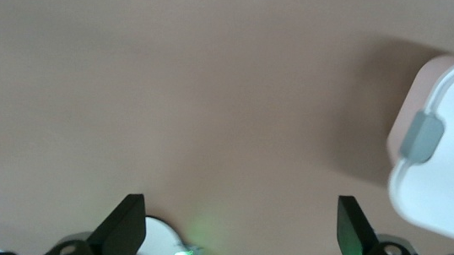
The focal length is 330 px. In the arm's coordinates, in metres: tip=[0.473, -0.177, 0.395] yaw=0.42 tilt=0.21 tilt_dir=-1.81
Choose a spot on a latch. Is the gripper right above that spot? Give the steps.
Latch: at (420, 136)
Spot straight below the gripper: (286, 65)
Gap right in the image ≈ 0.169 m
Gap up in the image ≈ -0.056 m
Image right, in the arm's axes = (cos(yaw), sin(yaw)) = (cos(0.42), sin(0.42)) = (0.913, 0.408)
Image up, in the arm's axes = (-sin(yaw), cos(yaw)) = (-0.408, 0.913)
Move = gap right × image right + gap up × image up = 0.169 × (0.913, 0.408) + (-0.056) × (-0.408, 0.913) = (0.177, 0.018) m
Goal = tip + move = (0.473, -0.177) + (0.177, 0.018) = (0.650, -0.159) m
Length of the move = √(0.177² + 0.018²) = 0.178 m
Lined up (within 0.02 m)? 0.178 ≥ 0.02, so no
